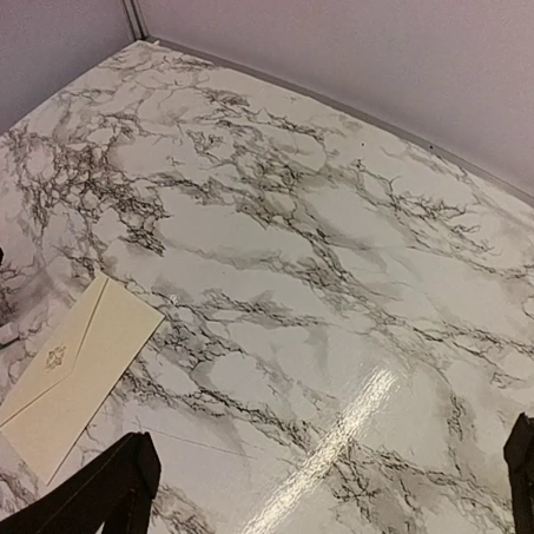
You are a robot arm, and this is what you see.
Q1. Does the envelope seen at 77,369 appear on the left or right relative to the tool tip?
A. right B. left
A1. B. left

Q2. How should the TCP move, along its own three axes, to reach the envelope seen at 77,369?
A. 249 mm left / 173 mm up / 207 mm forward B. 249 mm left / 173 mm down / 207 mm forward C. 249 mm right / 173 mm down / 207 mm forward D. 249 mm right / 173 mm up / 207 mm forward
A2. B. 249 mm left / 173 mm down / 207 mm forward

